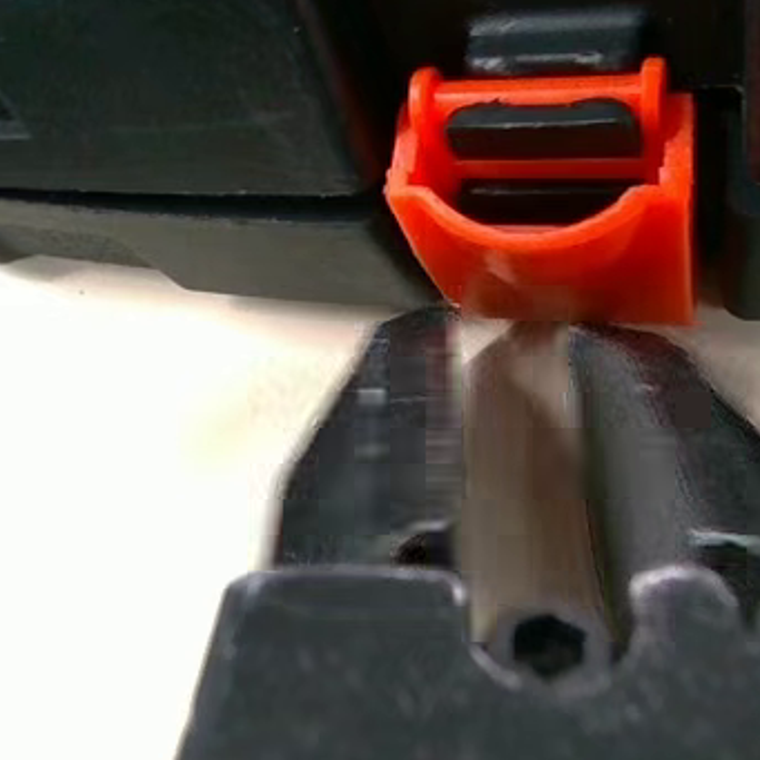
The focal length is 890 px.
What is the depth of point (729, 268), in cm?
8.7
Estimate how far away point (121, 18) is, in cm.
7.4
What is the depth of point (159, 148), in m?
0.087
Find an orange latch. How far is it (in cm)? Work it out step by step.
Pixel: (513, 259)
Endpoints: (386, 190), (694, 190)
Apparent size = 694 - 386 = 308 px
Actual size ≈ 2.7 cm
Depth = focal length × actual size / apparent size = 890 × 2.7 / 308 = 7.8 cm
